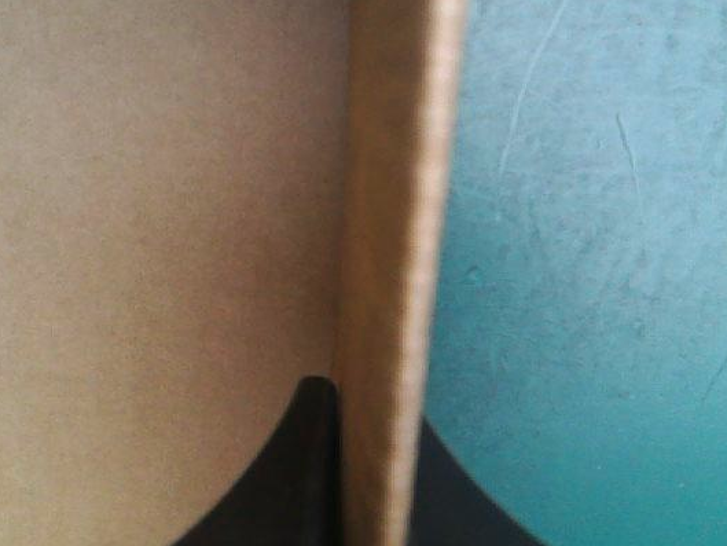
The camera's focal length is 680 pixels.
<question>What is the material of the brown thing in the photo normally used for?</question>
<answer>Making boxes and packaging</answer>
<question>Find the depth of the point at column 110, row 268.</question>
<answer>15.7 cm</answer>
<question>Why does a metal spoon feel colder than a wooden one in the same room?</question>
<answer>Metal conducts heat away from your hand faster than wood does.</answer>
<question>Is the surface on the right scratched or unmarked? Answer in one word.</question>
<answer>Scratched</answer>
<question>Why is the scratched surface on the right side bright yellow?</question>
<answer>The scratched surface on the right isn't yellow; it is blue-green.</answer>
